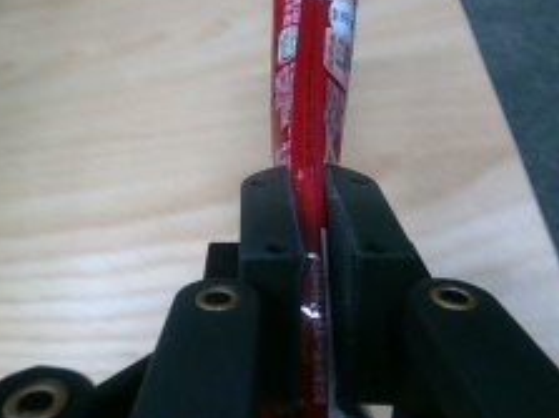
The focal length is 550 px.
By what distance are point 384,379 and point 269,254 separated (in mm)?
26

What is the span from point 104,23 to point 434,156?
0.19m

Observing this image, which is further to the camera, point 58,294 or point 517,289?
point 58,294

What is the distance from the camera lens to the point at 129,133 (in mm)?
232

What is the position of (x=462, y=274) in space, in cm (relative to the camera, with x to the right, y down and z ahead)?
(5.5, 2.0, 16.9)

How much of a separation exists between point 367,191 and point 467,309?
0.03 meters

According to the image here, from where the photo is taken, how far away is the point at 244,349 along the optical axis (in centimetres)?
6.4

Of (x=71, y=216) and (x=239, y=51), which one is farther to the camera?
(x=239, y=51)

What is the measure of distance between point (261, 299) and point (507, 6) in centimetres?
138.0

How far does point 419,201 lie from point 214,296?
0.13 meters

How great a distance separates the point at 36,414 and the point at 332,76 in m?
0.09

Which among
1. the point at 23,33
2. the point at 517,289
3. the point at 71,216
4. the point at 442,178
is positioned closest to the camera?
the point at 517,289

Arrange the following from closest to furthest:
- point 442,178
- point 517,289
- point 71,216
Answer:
point 517,289 < point 442,178 < point 71,216

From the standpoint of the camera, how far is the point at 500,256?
16.9 cm

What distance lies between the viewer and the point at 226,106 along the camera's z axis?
0.23 m

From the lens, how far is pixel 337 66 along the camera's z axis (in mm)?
125

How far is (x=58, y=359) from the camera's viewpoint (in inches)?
6.98

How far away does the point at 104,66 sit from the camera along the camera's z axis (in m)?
0.26

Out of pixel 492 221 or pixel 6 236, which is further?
pixel 6 236

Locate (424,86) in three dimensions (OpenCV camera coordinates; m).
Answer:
(0.057, -0.049, 0.216)

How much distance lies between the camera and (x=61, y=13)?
0.984ft

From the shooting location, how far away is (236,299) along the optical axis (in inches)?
2.88

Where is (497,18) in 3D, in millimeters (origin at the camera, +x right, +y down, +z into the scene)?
(493, -433, 1245)
